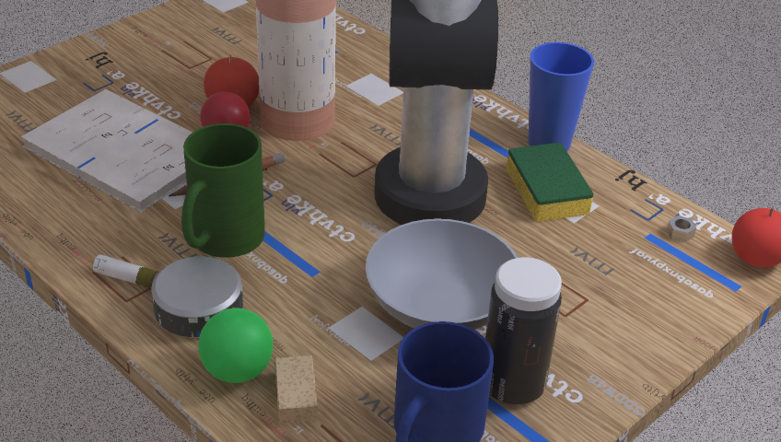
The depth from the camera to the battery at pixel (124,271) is 3.7 feet.
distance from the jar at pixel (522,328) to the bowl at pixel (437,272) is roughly 0.7 feet
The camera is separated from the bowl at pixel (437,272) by 3.8 feet.
